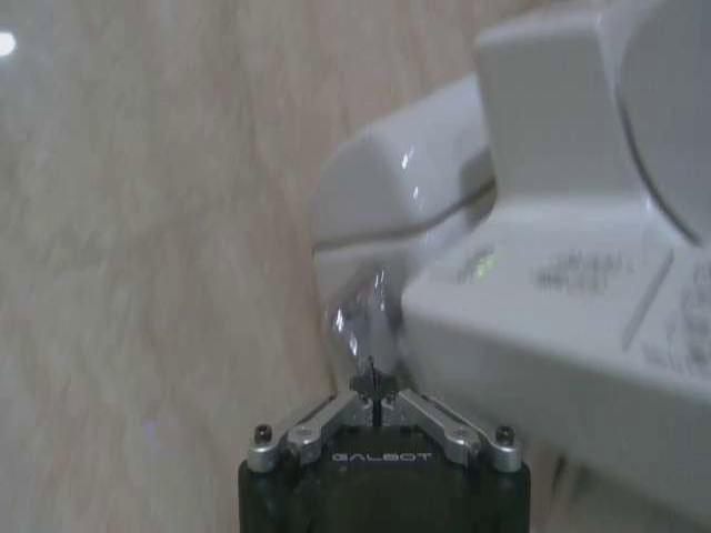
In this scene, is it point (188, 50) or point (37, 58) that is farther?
point (188, 50)

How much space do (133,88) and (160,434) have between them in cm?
20.2

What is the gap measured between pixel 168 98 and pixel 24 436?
204 millimetres

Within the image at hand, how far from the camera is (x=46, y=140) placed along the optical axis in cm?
24.8

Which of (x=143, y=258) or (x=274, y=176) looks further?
(x=274, y=176)

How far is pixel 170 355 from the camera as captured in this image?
274 millimetres

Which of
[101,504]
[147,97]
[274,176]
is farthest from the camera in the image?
[274,176]

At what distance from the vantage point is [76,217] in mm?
252

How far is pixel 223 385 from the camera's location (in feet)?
0.96

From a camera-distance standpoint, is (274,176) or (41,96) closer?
(41,96)

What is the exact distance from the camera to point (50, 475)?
228 mm

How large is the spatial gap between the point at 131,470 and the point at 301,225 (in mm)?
198

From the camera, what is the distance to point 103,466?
0.24 metres

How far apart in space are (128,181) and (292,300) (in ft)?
0.48

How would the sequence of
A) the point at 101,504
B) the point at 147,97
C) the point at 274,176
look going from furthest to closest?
the point at 274,176 → the point at 147,97 → the point at 101,504

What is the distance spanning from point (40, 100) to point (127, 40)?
0.229ft

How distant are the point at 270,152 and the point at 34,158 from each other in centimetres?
17.0

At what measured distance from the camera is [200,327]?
0.29 metres

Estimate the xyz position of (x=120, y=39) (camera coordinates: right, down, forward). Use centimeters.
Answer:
(-18.6, -13.6, 28.1)

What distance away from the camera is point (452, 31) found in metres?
0.51

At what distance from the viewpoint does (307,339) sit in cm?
33.6

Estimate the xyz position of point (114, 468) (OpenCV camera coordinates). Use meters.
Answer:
(-0.167, 0.102, 0.246)

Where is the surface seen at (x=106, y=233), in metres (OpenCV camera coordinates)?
(-0.184, -0.020, 0.261)
